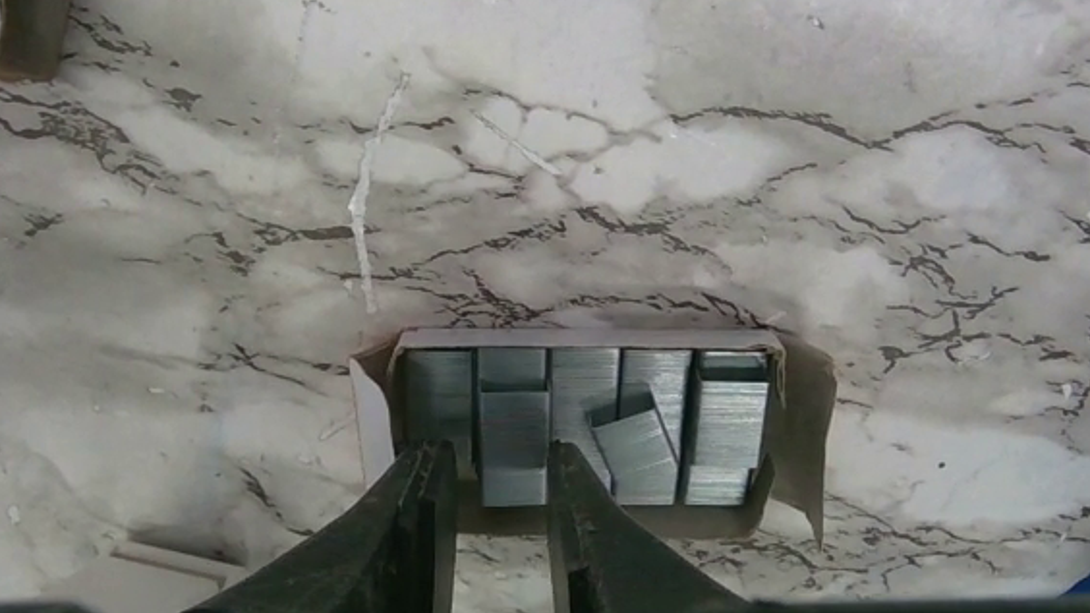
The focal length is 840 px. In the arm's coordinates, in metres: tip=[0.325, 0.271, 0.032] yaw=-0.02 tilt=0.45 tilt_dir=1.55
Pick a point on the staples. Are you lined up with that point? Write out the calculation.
Staples: at (652, 434)
Where the gripper would land: (500, 443)
Error right in the picture ≈ 0.028 m
Error up in the picture ≈ 0.002 m
Picture right, in the arm's axes = (cos(yaw), sin(yaw)) = (cos(-0.02), sin(-0.02)) = (1.000, -0.020)
Picture up, in the arm's axes = (-sin(yaw), cos(yaw)) = (0.020, 1.000)
Move = error right * picture right + error up * picture up = 0.028 * (1.000, -0.020) + 0.002 * (0.020, 1.000) = (0.028, 0.001) m
New position = tip + move = (0.325, 0.271) + (0.028, 0.001) = (0.353, 0.272) m
Length of the move = sqrt(0.028^2 + 0.001^2) = 0.028 m
Lined up (within 0.02 m)? 0.028 >= 0.02, so no
